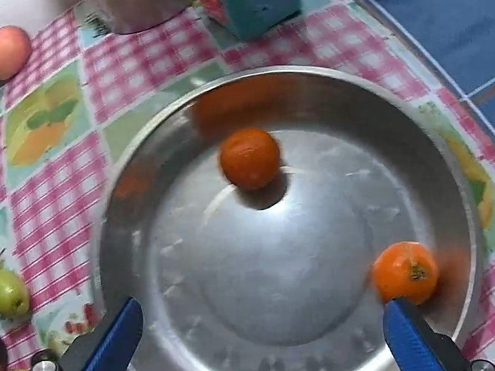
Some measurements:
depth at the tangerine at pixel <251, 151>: 19.9 cm
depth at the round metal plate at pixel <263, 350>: 19.5 cm
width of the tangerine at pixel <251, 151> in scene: 3.7 cm
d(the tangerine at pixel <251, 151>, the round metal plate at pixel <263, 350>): 12.1 cm
